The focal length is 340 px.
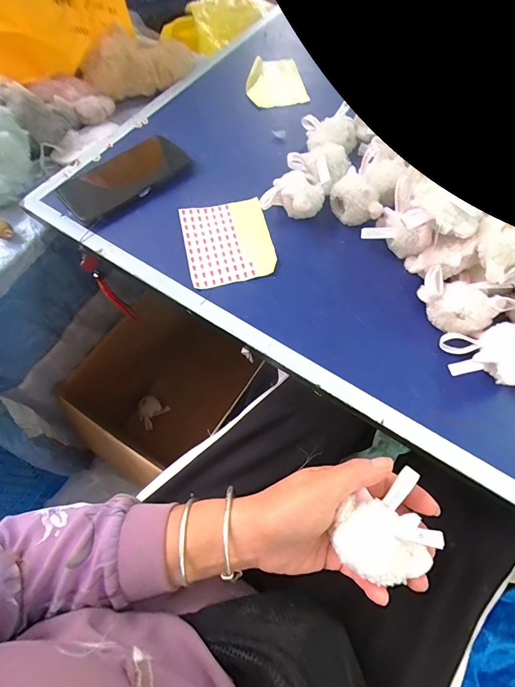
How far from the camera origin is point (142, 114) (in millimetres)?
521

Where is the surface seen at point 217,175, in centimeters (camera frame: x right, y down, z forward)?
(-5.2, -21.7, 44.5)

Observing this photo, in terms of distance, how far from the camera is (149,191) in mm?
444

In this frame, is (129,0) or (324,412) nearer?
(324,412)

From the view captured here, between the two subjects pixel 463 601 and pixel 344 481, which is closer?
pixel 344 481

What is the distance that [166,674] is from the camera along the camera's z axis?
0.234 meters

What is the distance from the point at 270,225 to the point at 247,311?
123 mm

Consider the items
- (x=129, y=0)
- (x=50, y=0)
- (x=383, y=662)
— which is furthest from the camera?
(x=129, y=0)

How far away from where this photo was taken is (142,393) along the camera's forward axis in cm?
81.4

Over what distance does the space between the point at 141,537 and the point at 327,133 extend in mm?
489

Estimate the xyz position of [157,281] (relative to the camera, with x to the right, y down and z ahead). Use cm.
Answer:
(-11.2, -7.0, 38.4)

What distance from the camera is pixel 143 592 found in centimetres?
27.5

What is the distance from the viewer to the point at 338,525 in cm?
25.2

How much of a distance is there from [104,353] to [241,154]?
1.480 ft

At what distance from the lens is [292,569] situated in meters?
0.265

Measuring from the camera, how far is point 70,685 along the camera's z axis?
17.7cm

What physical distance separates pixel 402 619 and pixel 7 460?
0.627 m

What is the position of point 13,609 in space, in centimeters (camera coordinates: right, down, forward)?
(-17.1, 18.6, 24.1)

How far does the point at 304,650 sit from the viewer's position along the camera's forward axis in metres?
0.256

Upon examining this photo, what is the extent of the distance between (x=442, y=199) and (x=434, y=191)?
0.54 inches

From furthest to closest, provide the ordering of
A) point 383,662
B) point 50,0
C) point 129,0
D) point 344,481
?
point 129,0
point 50,0
point 383,662
point 344,481

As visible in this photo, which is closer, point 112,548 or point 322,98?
point 112,548

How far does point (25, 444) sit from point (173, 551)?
0.364 metres
